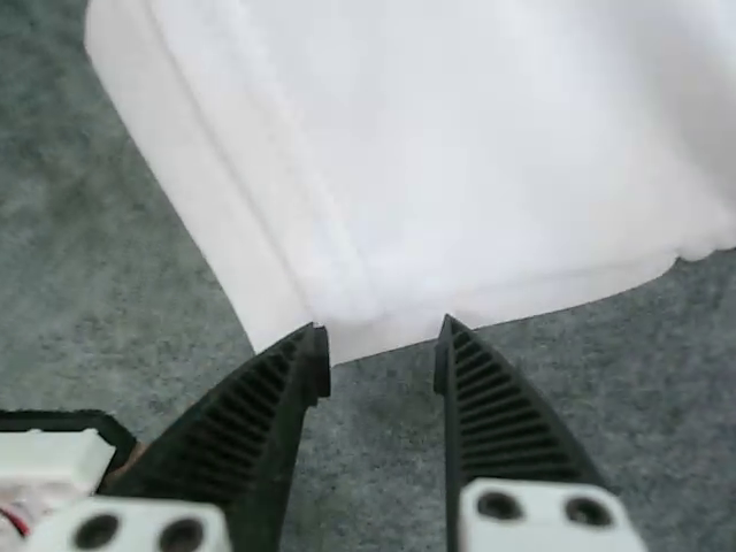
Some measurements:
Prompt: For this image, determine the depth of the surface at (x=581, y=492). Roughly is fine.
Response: 0.08 m

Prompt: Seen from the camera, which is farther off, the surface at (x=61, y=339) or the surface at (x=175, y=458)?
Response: the surface at (x=61, y=339)

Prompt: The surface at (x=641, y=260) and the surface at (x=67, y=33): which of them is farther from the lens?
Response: the surface at (x=641, y=260)

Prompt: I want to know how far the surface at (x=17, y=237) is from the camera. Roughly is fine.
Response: 0.12 m

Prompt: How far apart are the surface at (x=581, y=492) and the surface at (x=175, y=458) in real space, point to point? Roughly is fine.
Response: 0.06 m

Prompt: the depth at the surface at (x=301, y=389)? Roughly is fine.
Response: 0.11 m

